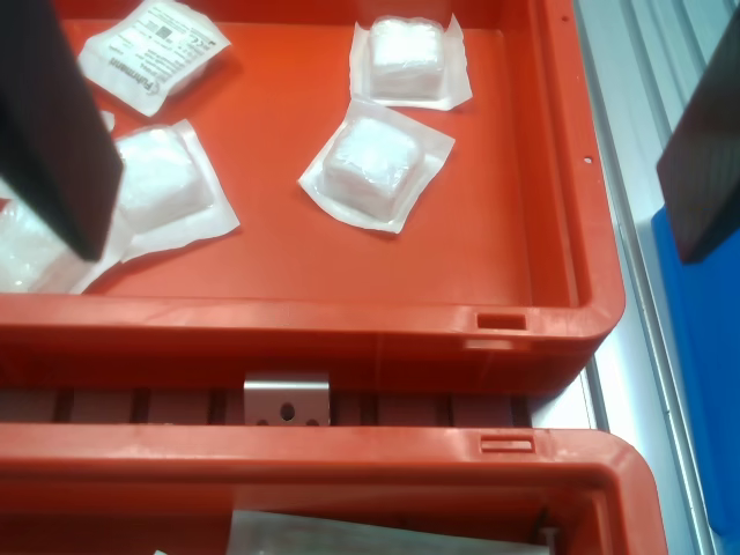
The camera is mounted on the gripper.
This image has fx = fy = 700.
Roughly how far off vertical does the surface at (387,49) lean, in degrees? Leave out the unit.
80
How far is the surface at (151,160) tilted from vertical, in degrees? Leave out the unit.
84
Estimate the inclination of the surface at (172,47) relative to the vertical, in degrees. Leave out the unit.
88
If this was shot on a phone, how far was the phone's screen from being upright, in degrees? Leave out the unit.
61
